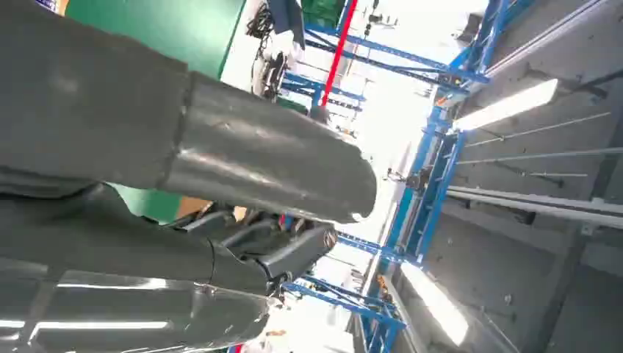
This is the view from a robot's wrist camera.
Question: Measure how much further back pixel 190,55 is relative to pixel 123,27.
Answer: 7.8 in

Question: How far from pixel 139,202 is pixel 123,27?
Answer: 13.1 in

Question: Camera distance of pixel 139,202?
Answer: 25.1 in

